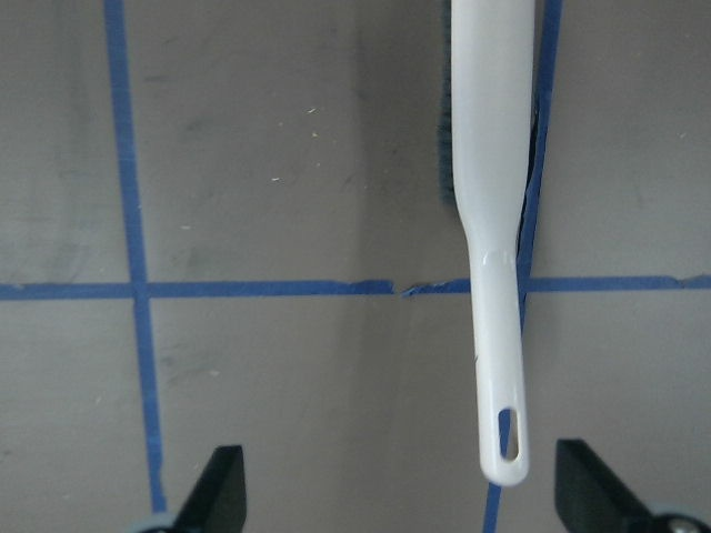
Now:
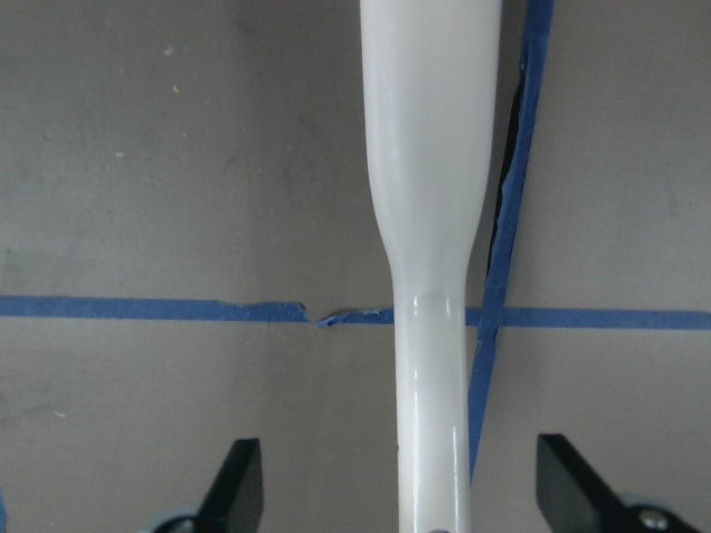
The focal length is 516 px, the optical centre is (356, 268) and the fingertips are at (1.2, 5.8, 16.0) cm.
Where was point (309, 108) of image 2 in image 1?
[400, 144]
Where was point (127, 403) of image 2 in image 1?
[263, 362]
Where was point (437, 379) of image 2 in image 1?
[502, 312]
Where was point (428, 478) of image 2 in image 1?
[498, 377]
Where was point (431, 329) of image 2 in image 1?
[497, 276]
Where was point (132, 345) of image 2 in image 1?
[271, 316]
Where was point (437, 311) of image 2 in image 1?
[500, 263]
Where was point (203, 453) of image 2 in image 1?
[316, 399]
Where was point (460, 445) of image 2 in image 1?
[517, 358]
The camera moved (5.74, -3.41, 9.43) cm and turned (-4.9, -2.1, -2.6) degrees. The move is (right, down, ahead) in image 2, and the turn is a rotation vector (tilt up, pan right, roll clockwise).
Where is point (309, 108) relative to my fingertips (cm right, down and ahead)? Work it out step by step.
In image 1: (400, 144)
Lens distortion: small
Without the rotation = (400, 144) rotated by (4.9, 2.1, 2.6) degrees = (427, 98)
Disparity in x = 427 - 309 = 118 px
Pixels from centre = 427 - 356 = 71 px
Depth = (focal length × move right - pixels from centre × move ahead) / disparity = (516 × 5.74 - 71 × 9.43) / 118 = (2961.84 - 669.53) / 118 = 2292.31 / 118 = 19.4 cm
Right of the camera = (x - centre x) × depth / focal length = (309 - 356) × 19.4 / 516 = -1.8 cm
Down from the camera = (y - centre y) × depth / focal length = (108 - 268) × 19.4 / 516 = -6.0 cm
From the fingertips = (right, down, depth) - fingertips = (-1.8, -6.0, 19.4) - (1.2, 5.8, 16.0) = (-3.0, -11.8, 3.4) cm
Would closing now pinch that exact spot? no
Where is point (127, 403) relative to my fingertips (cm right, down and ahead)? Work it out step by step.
In image 1: (263, 362)
Lens distortion: small
Without the rotation = (263, 362) rotated by (4.9, 2.1, 2.6) degrees = (280, 313)
Disparity in x = 280 - 127 = 153 px
Pixels from centre = 280 - 356 = -76 px
Depth = (focal length × move right - pixels from centre × move ahead) / disparity = (516 × 5.74 - (-76) × 9.43) / 153 = (2961.84 - (-716.68)) / 153 = 3678.52 / 153 = 24.0 cm
Right of the camera = (x - centre x) × depth / focal length = (127 - 356) × 24.0 / 516 = -10.7 cm
Down from the camera = (y - centre y) × depth / focal length = (403 - 268) × 24.0 / 516 = 6.3 cm
From the fingertips = (right, down, depth) - fingertips = (-10.7, 6.3, 24.0) - (1.2, 5.8, 16.0) = (-11.9, 0.5, 8.0) cm
Would closing now pinch that exact spot? no
